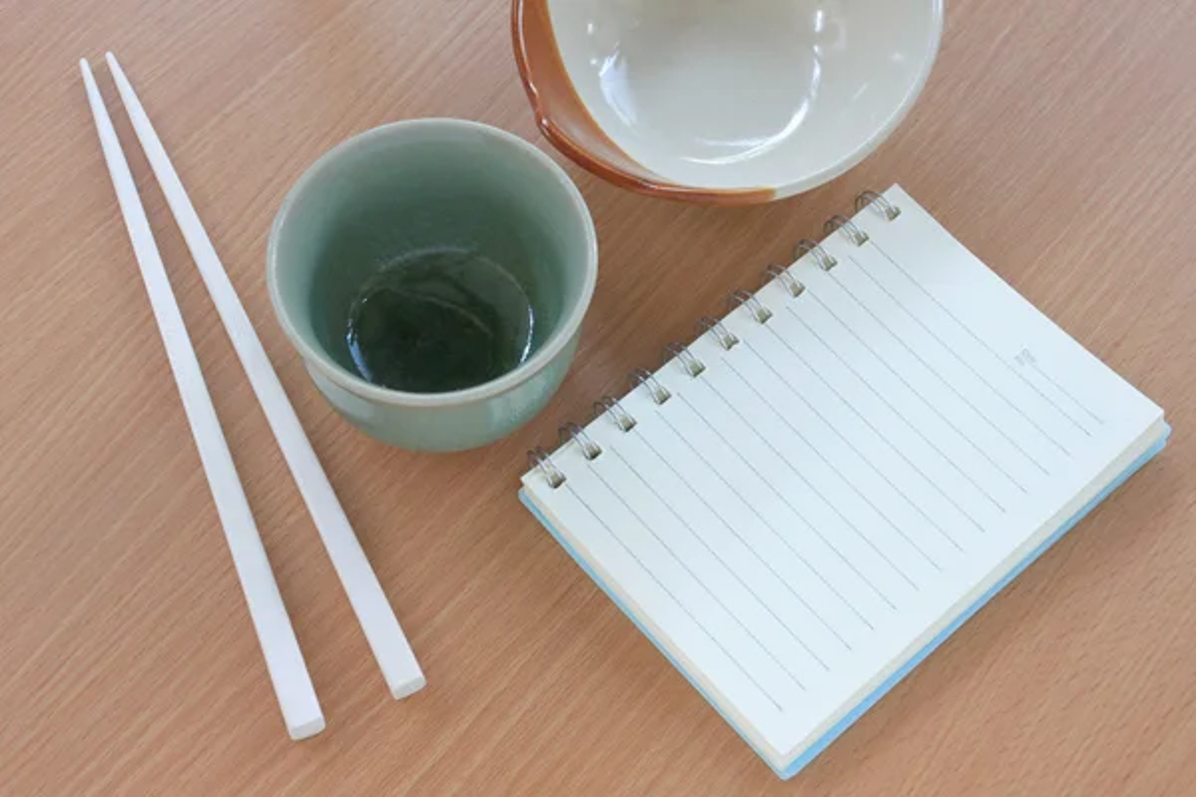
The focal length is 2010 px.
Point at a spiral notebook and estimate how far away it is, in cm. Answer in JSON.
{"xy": [838, 475], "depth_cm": 60.6}
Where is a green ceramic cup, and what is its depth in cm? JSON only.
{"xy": [423, 216], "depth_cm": 60.1}
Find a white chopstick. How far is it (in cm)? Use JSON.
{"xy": [212, 449], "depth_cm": 60.7}
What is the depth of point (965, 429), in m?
0.612
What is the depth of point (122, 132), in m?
0.657
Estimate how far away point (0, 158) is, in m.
0.649
